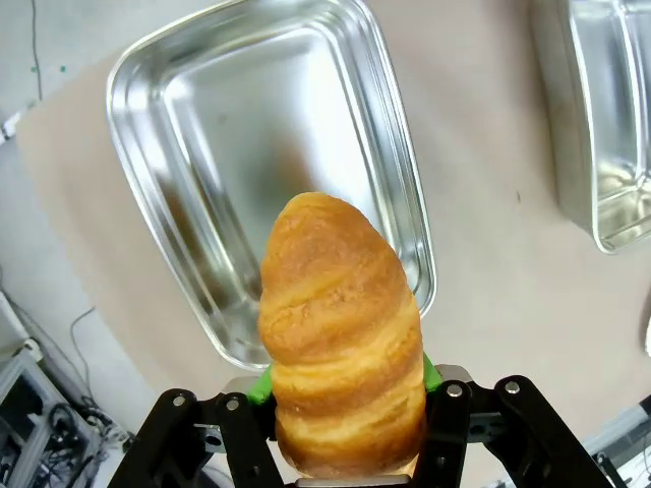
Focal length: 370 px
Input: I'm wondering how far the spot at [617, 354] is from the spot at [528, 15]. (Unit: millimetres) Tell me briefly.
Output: The 3D distance between the spot at [528, 15] and the spot at [617, 354] comes to 384 mm.
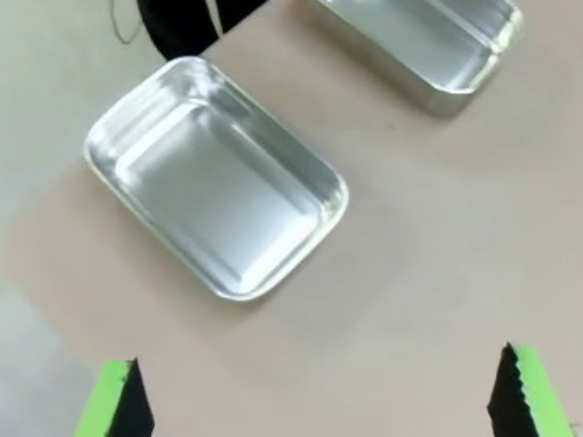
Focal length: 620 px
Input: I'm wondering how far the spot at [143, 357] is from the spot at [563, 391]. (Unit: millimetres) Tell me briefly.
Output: The 3D distance between the spot at [563, 391] and the spot at [143, 357] comes to 339 mm.
